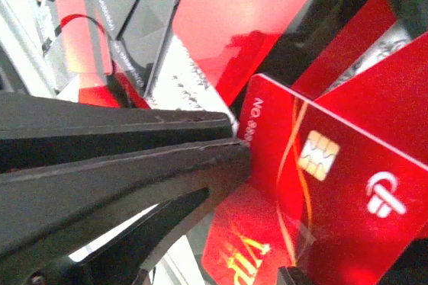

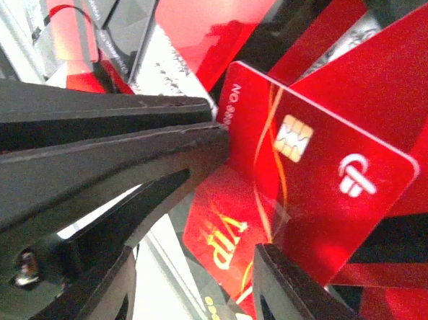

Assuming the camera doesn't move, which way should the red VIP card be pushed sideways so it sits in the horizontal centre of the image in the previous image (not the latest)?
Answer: left
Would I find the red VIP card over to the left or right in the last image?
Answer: right
